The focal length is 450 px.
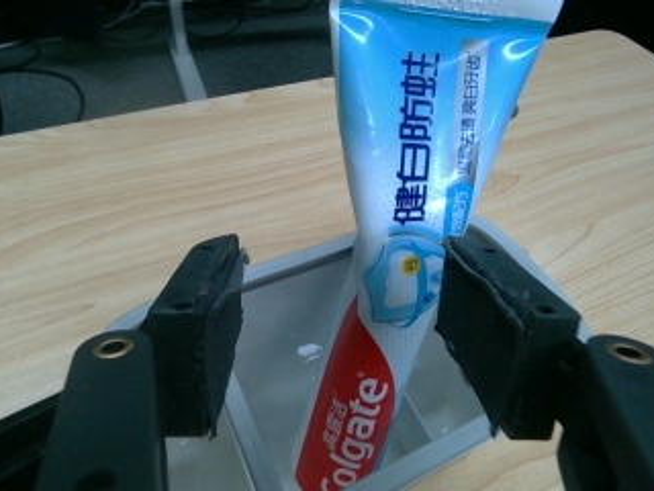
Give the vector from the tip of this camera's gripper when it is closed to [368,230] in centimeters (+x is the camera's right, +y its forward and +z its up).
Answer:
(0.9, 0.5, 1.2)

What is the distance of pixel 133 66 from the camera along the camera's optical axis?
1.491 metres

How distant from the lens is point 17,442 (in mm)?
58

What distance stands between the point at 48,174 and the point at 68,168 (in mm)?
14

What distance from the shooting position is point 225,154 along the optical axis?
13.55 inches

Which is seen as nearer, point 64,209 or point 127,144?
point 64,209

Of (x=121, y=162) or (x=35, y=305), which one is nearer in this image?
(x=35, y=305)

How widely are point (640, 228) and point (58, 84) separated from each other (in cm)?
160.7

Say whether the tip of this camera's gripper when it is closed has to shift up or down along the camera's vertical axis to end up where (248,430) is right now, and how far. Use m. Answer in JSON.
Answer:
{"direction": "down", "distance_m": 0.042}

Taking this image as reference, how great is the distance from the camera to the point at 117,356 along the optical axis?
0.062 metres

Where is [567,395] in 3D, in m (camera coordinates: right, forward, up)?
(0.037, 0.072, -0.024)

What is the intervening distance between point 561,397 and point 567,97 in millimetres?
457

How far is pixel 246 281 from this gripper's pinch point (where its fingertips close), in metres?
0.044

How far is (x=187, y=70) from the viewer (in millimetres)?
1450

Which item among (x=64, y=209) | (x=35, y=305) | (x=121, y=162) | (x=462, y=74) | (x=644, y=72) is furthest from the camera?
(x=644, y=72)

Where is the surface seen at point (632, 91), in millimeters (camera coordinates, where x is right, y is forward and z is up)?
(310, 470, 157)

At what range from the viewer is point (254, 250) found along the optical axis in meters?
0.294

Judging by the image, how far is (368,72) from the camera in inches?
4.17

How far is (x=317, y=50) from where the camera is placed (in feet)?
5.464

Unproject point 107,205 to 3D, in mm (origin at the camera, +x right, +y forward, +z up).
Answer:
(-153, 299, 28)

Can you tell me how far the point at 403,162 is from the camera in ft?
0.376

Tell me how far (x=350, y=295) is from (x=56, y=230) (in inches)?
9.50

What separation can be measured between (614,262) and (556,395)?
11.78 inches

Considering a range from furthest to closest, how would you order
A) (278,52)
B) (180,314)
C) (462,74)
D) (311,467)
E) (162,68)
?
(278,52), (162,68), (311,467), (462,74), (180,314)

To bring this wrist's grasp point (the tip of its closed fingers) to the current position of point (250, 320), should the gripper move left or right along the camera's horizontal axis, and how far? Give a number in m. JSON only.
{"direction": "left", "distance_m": 0.031}

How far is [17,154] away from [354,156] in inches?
12.53
